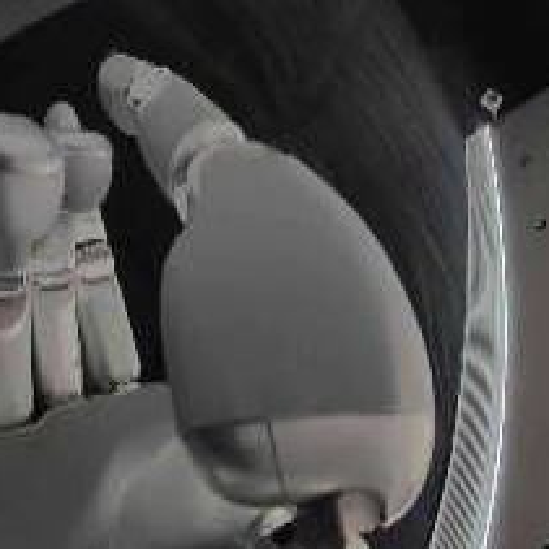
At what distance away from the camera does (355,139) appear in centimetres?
140.4

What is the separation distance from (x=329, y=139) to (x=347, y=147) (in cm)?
12.6

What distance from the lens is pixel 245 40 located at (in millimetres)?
1005

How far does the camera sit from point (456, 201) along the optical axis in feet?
7.920

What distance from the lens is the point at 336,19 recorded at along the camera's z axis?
1.498m

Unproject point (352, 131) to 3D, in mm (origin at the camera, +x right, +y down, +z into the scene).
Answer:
(334, -444, 1401)

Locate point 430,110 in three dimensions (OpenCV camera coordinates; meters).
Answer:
(1.130, -0.824, 2.298)

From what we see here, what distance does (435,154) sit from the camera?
220.5 cm

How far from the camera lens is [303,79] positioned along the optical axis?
1196 mm

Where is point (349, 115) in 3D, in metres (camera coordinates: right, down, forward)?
(0.332, -0.500, 1.408)

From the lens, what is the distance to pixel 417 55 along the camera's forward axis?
7.734ft

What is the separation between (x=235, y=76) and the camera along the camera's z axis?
94.8 centimetres

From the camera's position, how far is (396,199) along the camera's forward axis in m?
1.626

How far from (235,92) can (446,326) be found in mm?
1624
